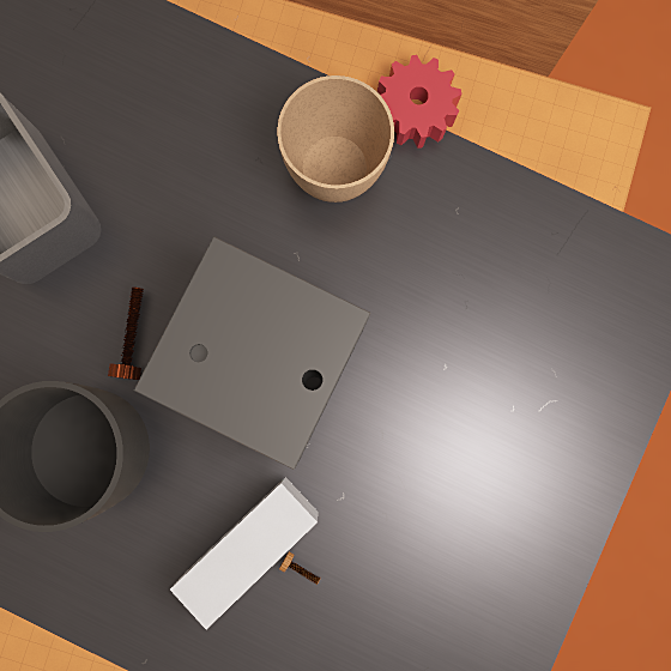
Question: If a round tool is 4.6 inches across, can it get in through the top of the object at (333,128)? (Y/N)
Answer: N

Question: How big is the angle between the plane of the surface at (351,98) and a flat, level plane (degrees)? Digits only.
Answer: 85

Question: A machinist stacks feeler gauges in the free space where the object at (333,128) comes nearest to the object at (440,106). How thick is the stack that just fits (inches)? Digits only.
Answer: 0.5

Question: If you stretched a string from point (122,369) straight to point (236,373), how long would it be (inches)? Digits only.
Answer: 3.8

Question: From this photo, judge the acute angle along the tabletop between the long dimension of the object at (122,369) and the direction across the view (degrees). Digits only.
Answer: 83

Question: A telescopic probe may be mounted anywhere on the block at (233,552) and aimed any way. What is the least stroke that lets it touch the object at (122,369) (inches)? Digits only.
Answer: 4.2

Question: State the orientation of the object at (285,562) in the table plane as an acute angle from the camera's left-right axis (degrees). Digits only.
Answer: 30

